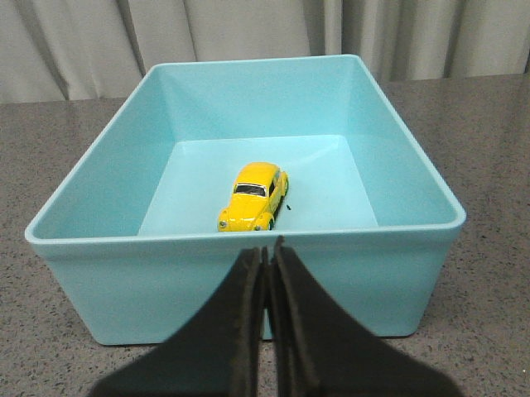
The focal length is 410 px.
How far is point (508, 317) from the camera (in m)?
0.280
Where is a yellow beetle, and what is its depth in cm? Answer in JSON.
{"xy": [262, 184], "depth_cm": 36.3}
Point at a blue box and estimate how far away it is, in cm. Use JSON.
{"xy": [109, 221], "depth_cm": 31.4}
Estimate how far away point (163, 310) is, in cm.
25.0
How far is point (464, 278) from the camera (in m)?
0.312
